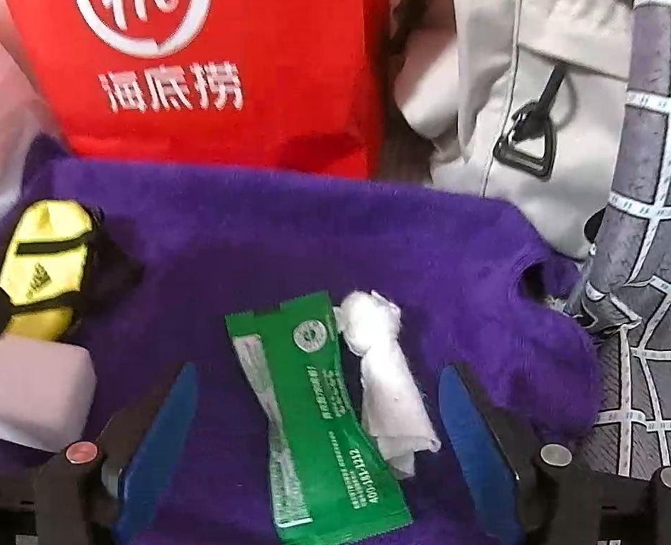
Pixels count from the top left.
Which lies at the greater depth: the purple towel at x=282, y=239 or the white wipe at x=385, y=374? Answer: purple towel
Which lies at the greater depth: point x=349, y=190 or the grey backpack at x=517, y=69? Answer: point x=349, y=190
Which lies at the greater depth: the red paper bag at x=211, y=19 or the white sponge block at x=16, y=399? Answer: red paper bag
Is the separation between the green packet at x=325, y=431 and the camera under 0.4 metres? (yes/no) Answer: yes
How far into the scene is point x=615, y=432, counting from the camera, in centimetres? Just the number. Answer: 15.0
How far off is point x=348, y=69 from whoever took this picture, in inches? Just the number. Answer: 7.9
